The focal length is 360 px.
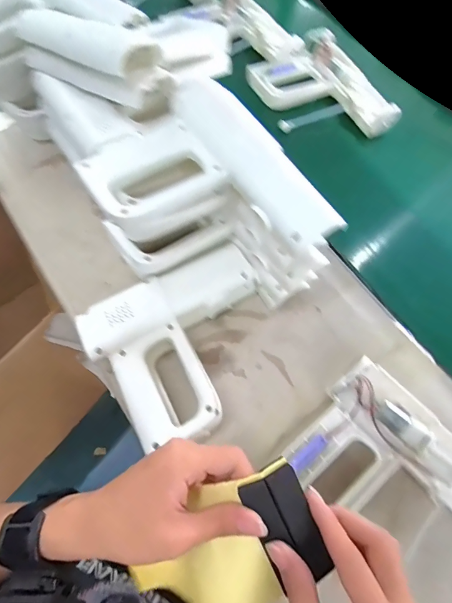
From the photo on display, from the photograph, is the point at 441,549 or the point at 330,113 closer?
the point at 441,549

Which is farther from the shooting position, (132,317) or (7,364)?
(7,364)

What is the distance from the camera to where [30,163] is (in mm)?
530

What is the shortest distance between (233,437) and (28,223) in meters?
0.398

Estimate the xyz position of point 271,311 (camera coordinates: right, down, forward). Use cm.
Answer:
(5.8, 1.3, 46.9)

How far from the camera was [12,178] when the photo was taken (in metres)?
0.519

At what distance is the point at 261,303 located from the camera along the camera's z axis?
473 millimetres

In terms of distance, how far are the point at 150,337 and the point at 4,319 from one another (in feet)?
3.593

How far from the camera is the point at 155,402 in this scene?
383mm

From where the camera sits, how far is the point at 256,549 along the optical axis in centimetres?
27.3

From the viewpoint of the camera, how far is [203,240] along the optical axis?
43.5 centimetres

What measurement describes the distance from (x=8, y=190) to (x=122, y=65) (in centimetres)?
25.5

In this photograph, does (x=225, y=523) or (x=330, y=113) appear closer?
(x=225, y=523)

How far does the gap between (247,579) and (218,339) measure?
0.810 ft

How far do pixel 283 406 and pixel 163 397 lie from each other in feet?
0.470

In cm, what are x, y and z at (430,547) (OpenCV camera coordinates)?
(20.9, 25.1, 37.1)

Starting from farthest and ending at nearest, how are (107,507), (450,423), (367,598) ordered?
(450,423) > (107,507) > (367,598)

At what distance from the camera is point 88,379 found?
0.816m

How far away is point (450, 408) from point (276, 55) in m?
0.634

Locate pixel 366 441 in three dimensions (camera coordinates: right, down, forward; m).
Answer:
(0.154, 0.153, 0.396)

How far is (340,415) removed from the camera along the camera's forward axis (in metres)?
0.403

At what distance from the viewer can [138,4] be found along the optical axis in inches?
28.38

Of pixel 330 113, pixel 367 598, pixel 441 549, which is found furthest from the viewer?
pixel 330 113
